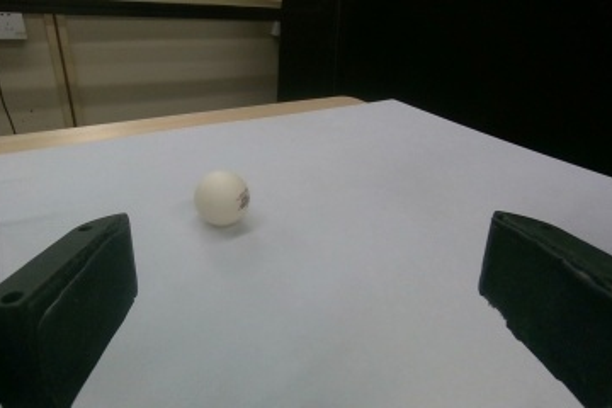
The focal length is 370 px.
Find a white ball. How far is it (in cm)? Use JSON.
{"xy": [221, 191], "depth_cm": 25.3}
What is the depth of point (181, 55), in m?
1.516
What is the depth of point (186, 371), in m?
0.173
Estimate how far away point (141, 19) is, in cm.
137.2
